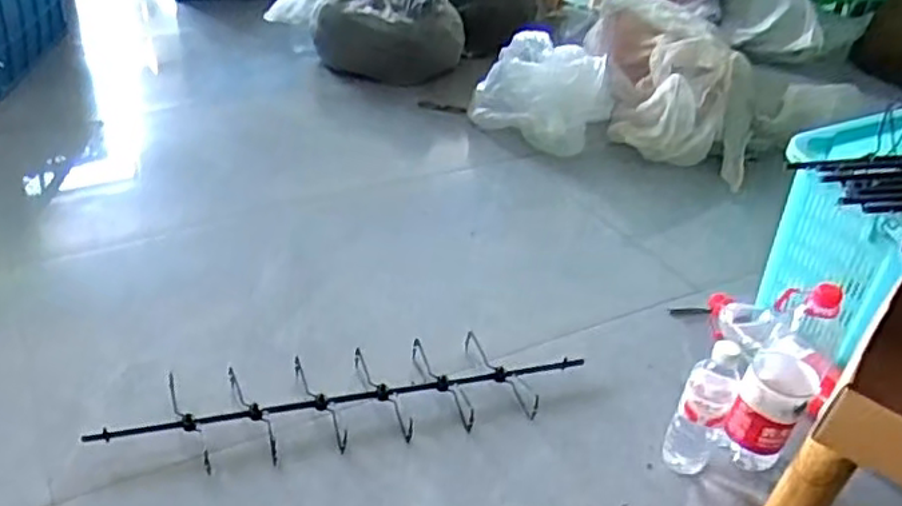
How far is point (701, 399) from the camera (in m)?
0.909
